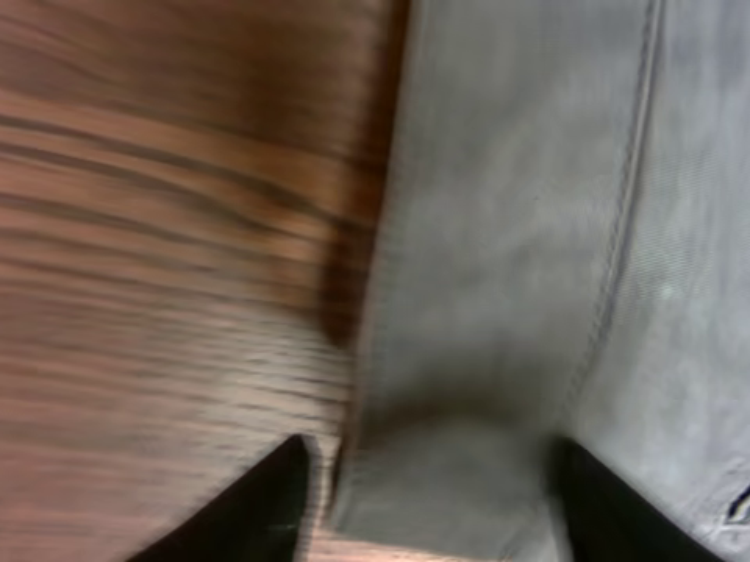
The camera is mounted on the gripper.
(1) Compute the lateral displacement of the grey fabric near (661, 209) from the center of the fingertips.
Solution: Right 5.1 cm
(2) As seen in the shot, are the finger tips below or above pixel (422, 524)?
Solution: Above
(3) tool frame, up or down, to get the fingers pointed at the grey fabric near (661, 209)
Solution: Up
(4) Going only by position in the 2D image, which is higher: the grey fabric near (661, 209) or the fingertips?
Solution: The grey fabric near (661, 209)
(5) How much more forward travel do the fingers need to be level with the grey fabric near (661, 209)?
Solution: About 3.9 cm
